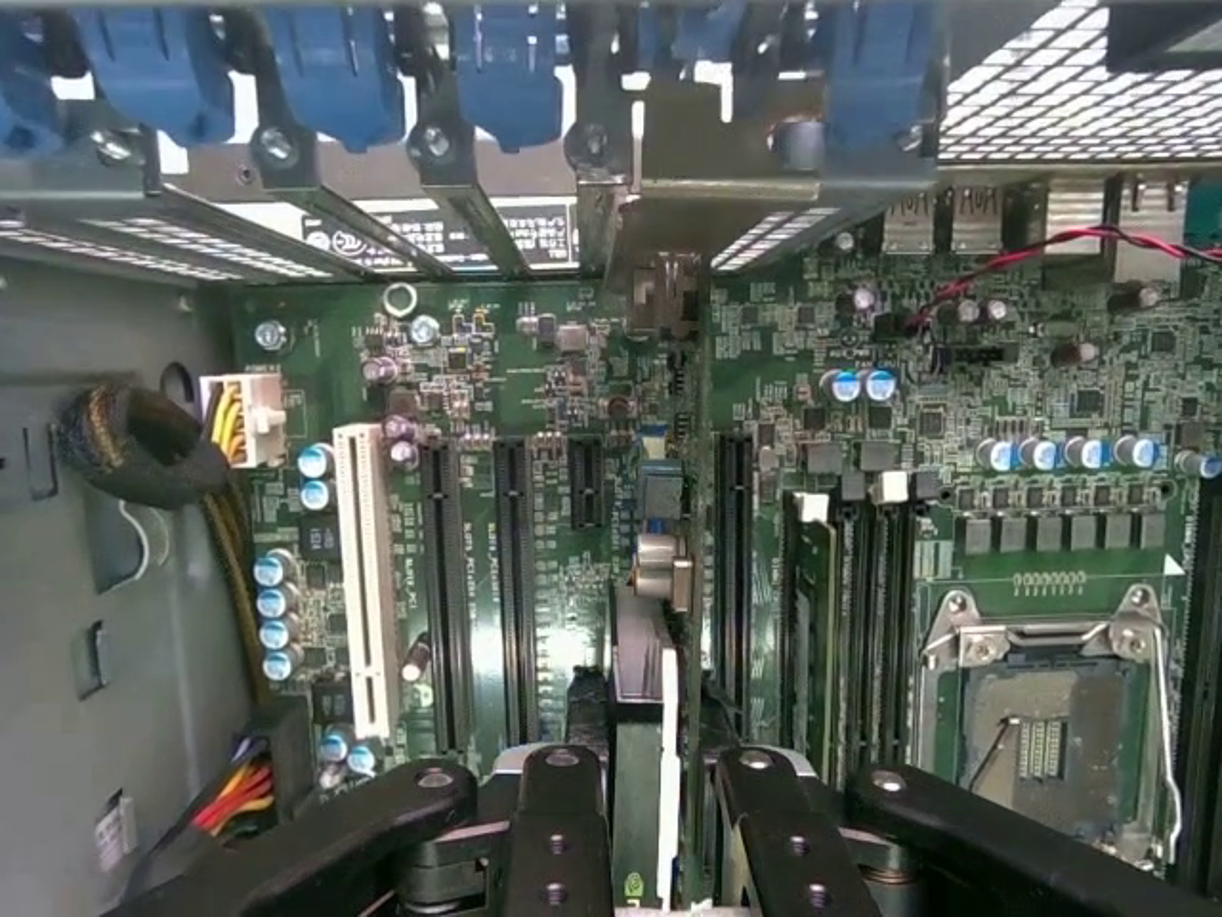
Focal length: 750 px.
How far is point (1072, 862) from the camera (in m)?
0.082
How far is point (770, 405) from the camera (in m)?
0.213
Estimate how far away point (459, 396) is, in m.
0.210
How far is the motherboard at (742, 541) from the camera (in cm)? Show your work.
True size ≈ 27.7 cm
Edges: (253, 517), (1192, 564)
Size in pixels = sqrt((1192 - 253)^2 + (564 - 517)^2) = 940 px
Distance = focal length * true size / size in pixels = 750 * 27.7 / 940 = 22.1 cm
